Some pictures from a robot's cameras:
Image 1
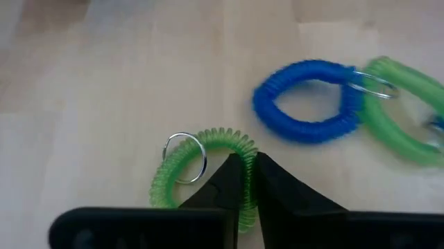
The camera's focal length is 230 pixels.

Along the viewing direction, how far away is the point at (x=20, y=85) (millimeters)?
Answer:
~110 millimetres
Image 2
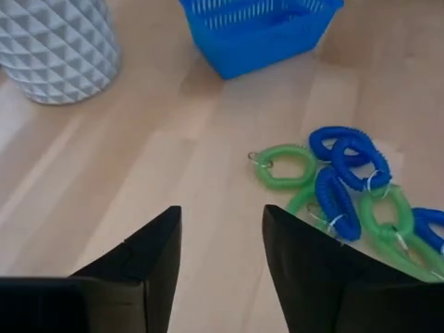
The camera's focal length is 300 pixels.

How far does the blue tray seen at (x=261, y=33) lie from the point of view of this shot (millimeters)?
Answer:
~311 millimetres
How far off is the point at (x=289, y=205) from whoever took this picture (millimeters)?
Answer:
~257 millimetres
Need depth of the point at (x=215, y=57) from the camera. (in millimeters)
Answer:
~330 millimetres
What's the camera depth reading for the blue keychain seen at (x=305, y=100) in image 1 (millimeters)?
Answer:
~100 millimetres
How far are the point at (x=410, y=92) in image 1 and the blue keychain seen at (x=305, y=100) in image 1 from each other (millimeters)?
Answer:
~48 millimetres
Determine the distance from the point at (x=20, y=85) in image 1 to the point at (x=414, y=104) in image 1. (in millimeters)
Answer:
~186 millimetres
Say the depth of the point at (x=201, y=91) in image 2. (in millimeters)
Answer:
~340 millimetres
